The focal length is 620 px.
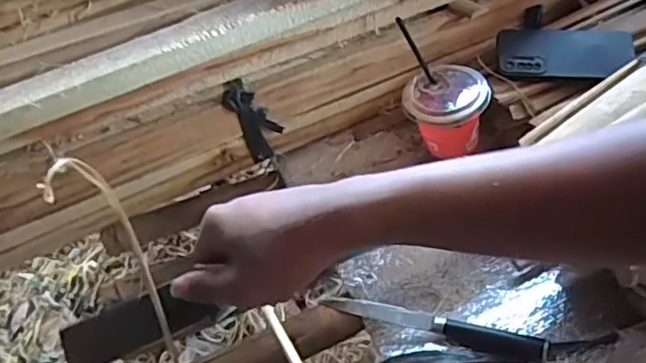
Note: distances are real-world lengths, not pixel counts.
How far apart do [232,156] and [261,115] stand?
0.06 metres

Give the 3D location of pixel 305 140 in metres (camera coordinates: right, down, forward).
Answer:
(-0.021, -0.051, 0.778)

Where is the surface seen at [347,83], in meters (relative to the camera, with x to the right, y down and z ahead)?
(0.031, -0.119, 0.753)

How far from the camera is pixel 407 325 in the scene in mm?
618

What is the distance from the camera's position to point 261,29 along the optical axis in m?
0.67

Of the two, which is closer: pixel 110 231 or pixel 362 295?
pixel 362 295

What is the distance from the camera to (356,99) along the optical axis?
769 mm

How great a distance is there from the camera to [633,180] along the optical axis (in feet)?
1.19

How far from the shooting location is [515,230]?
0.39 metres

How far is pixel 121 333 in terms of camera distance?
432mm

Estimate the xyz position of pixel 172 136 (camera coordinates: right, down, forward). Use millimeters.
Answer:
(-163, -50, 699)

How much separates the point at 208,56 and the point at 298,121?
13.4 centimetres

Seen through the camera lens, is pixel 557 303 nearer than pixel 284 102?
Yes

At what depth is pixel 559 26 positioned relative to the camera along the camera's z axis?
750mm

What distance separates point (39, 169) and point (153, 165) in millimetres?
111

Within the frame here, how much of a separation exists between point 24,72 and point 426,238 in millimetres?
475

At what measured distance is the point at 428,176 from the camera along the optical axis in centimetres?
38.1

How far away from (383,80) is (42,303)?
2.952ft

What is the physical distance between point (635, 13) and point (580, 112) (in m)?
0.28

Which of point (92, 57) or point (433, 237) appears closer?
point (433, 237)

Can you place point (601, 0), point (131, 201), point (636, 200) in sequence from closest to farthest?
point (636, 200)
point (131, 201)
point (601, 0)

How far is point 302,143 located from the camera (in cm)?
77.9

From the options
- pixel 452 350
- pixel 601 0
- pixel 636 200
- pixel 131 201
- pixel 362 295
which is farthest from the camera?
pixel 601 0
